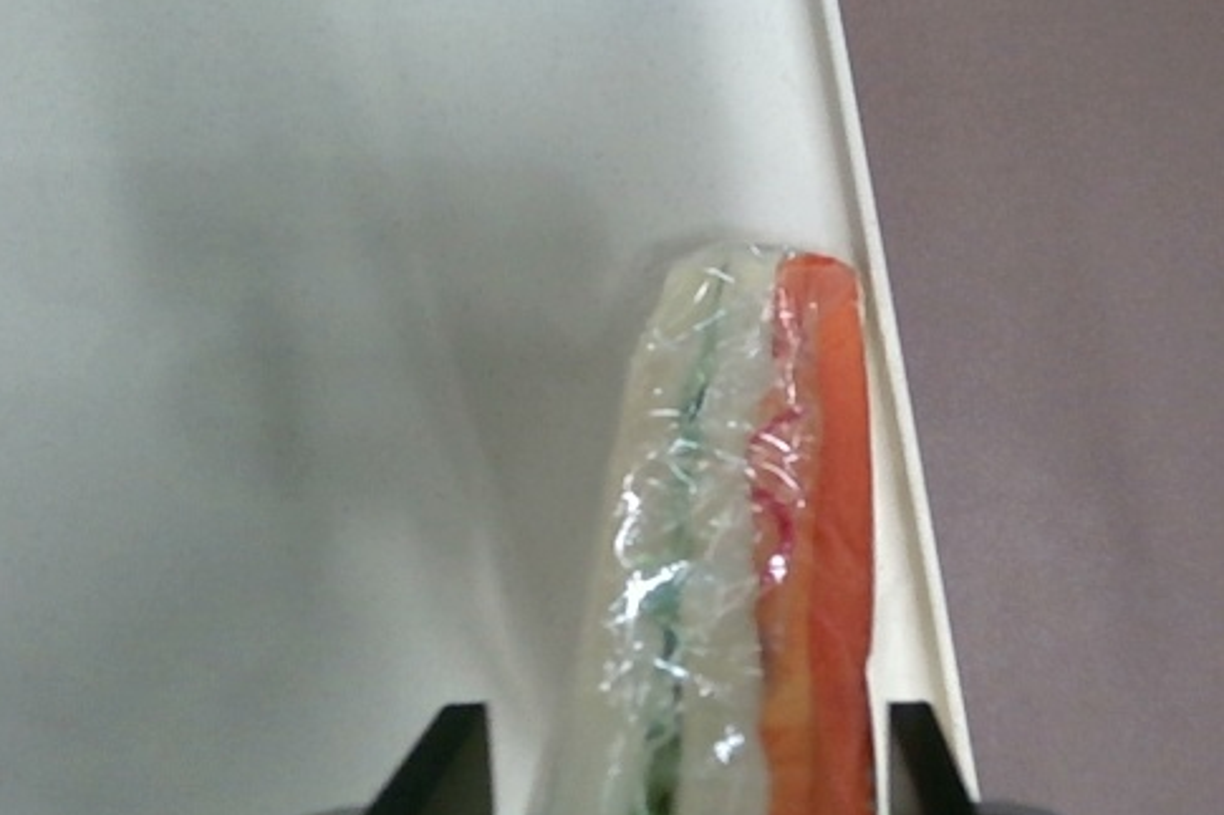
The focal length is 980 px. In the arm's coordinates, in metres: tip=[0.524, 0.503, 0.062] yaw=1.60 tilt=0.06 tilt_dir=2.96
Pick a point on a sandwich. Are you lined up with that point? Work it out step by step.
Sandwich: at (748, 551)
Going straight down, the gripper lands at: (694, 734)
Gap right in the image ≈ 0.009 m
Gap up in the image ≈ 0.033 m
Image right, in the arm's axes = (cos(yaw), sin(yaw)) = (cos(1.60), sin(1.60)) = (-0.029, 1.000)
Image up, in the arm's axes = (-sin(yaw), cos(yaw)) = (-1.000, -0.029)
Move = gap right × image right + gap up × image up = 0.009 × (-0.029, 1.000) + 0.033 × (-1.000, -0.029) = (-0.033, 0.008) m
Goal = tip + move = (0.524, 0.503) + (-0.033, 0.008) = (0.491, 0.511) m
Length of the move = √((-0.033)² + 0.008²) = 0.034 m
Lined up (within 0.02 m)? 0.034 ≥ 0.02, so no
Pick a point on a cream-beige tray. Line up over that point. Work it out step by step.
Cream-beige tray: at (316, 299)
Going straight down, the gripper lands at: (694, 734)
Gap right in the image ≈ -0.086 m
Gap up in the image ≈ 0.074 m
Image right, in the arm's axes = (cos(yaw), sin(yaw)) = (cos(1.60), sin(1.60)) = (-0.029, 1.000)
Image up, in the arm's axes = (-sin(yaw), cos(yaw)) = (-1.000, -0.029)
Move = gap right × image right + gap up × image up = -0.086 × (-0.029, 1.000) + 0.074 × (-1.000, -0.029) = (-0.072, -0.088) m
Goal = tip + move = (0.524, 0.503) + (-0.072, -0.088) = (0.452, 0.415) m
Length of the move = √((-0.072)² + (-0.088)²) = 0.114 m
Lined up to begin with (within 0.02 m)? 0.114 ≥ 0.02, so no
